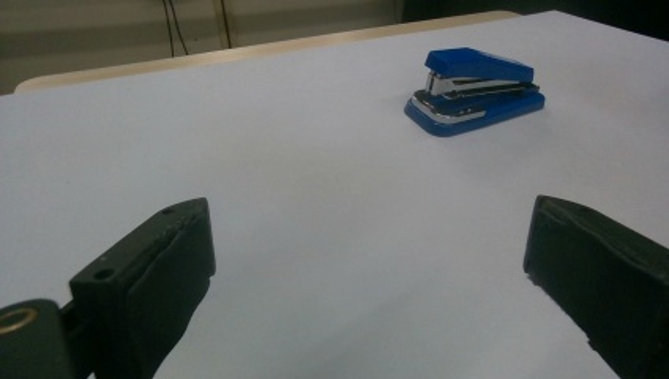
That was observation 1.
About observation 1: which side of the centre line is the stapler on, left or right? Right.
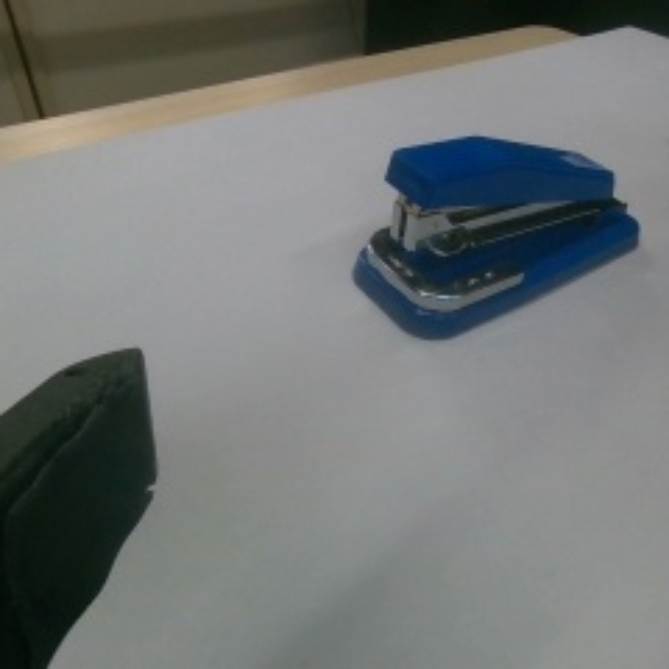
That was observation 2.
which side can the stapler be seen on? Right.
